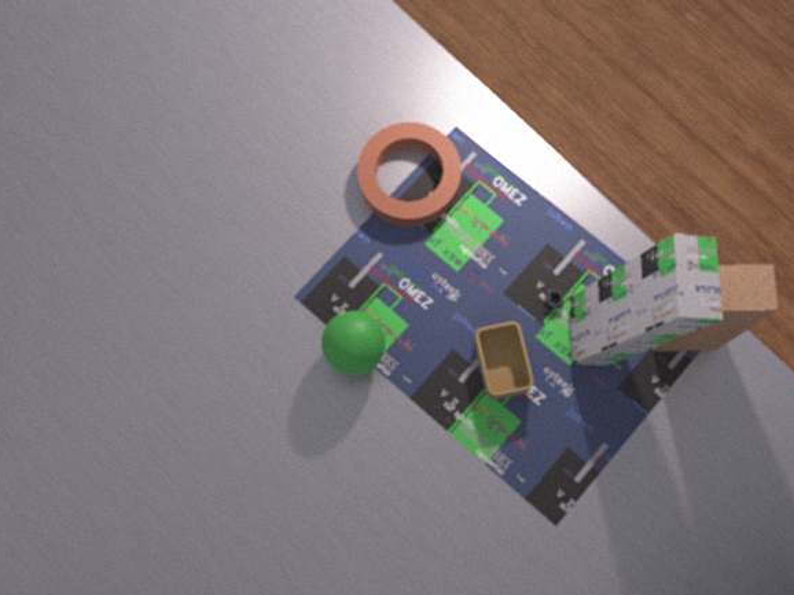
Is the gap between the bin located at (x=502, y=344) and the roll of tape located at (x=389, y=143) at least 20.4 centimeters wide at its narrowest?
no
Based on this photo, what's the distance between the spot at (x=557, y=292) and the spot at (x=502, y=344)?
8.3 centimeters
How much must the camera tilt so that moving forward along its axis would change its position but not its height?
74 degrees
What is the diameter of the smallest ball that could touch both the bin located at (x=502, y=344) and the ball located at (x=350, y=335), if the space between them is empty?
9.5 centimeters
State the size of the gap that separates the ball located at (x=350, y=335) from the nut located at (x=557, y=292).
17.9 centimeters
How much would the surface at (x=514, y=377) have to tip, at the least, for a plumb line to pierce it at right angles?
0 degrees
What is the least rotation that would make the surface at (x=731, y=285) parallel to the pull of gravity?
90 degrees
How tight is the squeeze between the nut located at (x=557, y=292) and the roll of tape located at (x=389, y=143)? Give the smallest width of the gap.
14.5 centimeters
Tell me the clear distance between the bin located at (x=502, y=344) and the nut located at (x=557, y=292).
4.4 centimeters
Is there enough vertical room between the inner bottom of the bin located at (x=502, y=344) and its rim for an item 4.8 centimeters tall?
no
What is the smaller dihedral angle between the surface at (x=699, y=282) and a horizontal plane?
16 degrees
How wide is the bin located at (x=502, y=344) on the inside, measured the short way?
4.2 centimeters
